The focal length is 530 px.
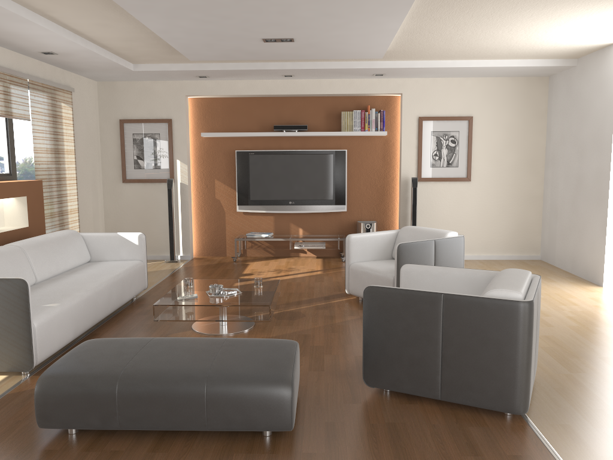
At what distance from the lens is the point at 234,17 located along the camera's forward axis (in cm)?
419

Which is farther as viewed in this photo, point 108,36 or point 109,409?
point 108,36

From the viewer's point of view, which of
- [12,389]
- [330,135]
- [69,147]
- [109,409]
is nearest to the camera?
[109,409]

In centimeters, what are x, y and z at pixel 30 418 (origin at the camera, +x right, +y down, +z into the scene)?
(-149, 102, 287)

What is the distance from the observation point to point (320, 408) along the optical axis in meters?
2.97

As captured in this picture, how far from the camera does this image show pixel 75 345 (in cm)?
404

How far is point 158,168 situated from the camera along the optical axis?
750cm

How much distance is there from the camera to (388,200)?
7.71 m

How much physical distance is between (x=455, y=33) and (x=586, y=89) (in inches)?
83.3

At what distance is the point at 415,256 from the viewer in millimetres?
4774

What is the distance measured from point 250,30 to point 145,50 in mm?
1743

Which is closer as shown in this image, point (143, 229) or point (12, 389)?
point (12, 389)

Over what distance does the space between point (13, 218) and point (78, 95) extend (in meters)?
2.09

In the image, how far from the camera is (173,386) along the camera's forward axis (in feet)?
8.45

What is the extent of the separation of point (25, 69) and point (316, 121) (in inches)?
146

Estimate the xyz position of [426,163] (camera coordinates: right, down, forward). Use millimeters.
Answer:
(1666, -927, 7370)

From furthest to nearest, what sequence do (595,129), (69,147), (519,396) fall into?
(69,147)
(595,129)
(519,396)

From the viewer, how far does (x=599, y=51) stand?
5872 millimetres

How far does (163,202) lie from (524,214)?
5.09 metres

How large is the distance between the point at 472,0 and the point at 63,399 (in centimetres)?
386

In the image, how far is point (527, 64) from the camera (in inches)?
252

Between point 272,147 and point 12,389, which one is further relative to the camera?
point 272,147

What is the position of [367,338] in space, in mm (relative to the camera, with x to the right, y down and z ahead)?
(356, 636, 3109)
